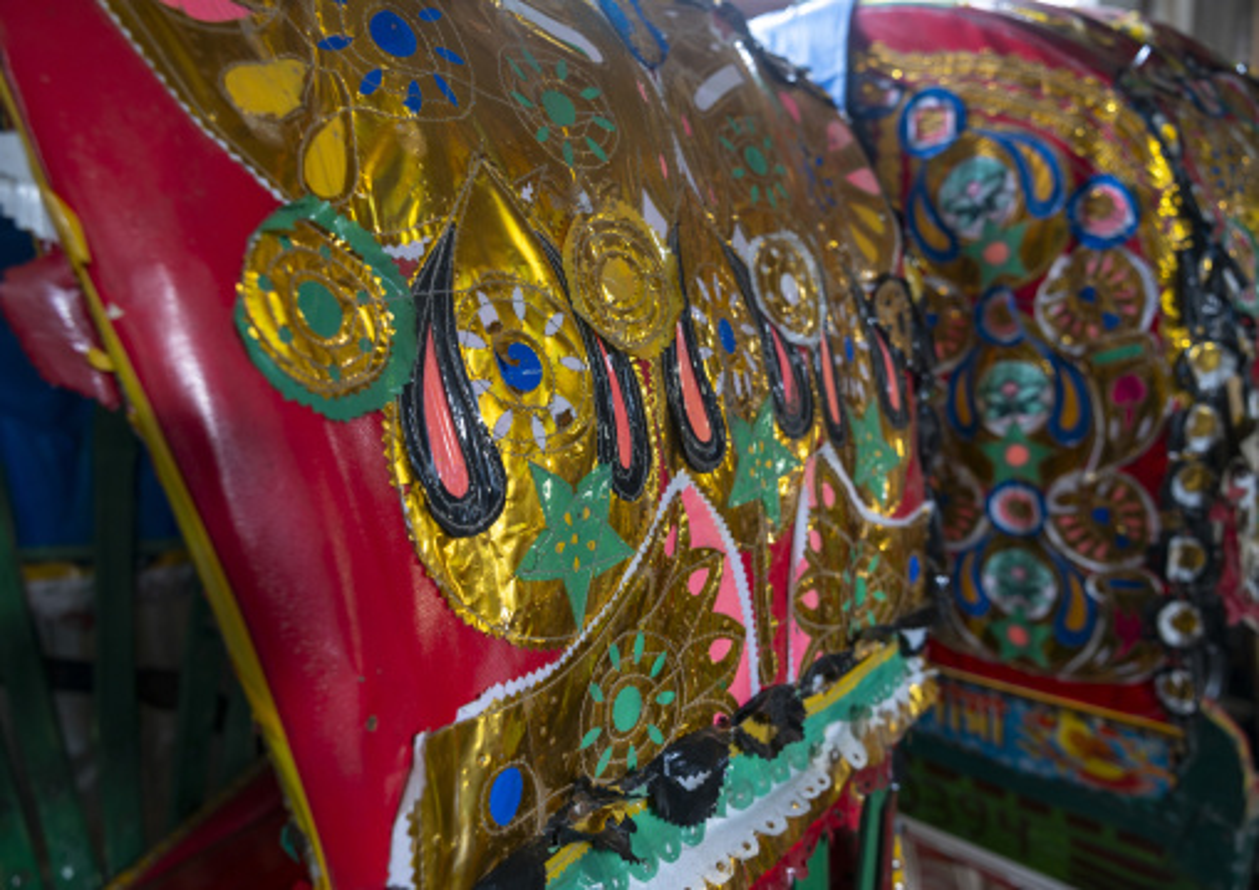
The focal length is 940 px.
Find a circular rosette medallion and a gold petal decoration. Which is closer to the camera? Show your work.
Circular rosette medallion: pixel (325, 311), depth ≈ 48.6 cm
Gold petal decoration: pixel (514, 420), depth ≈ 56.3 cm
Compare the depths: 48.6 < 56.3
Closer to the camera: circular rosette medallion
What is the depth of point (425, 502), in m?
0.515
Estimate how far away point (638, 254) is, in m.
0.670
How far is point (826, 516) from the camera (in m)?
0.856
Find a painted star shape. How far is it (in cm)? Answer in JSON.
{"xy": [573, 534], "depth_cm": 58.8}
